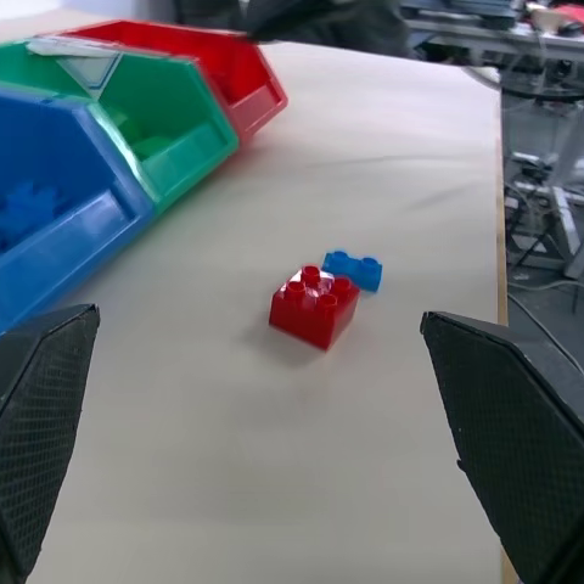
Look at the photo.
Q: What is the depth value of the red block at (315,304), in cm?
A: Around 21.5 cm.
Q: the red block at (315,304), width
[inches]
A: Around 1.5 in.
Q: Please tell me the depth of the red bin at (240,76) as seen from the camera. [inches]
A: Around 17.2 in.
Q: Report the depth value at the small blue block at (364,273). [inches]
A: Around 10.0 in.
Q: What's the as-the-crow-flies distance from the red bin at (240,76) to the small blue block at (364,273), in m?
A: Around 0.269 m.
